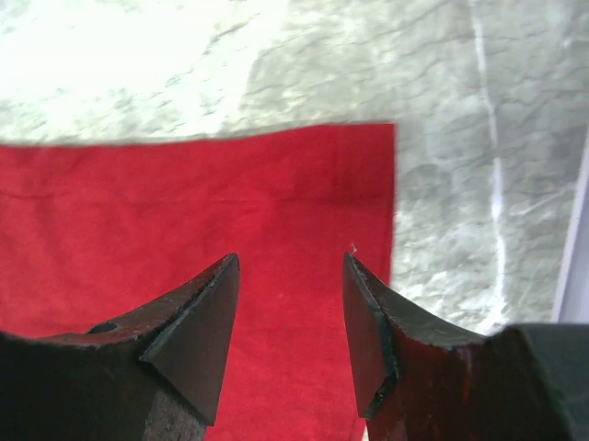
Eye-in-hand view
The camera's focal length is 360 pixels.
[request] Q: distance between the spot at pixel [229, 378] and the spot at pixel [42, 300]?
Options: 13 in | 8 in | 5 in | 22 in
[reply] 5 in
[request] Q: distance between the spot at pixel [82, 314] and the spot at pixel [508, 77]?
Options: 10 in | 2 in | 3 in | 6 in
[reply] 10 in
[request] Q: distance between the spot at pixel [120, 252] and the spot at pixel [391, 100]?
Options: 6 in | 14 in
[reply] 6 in
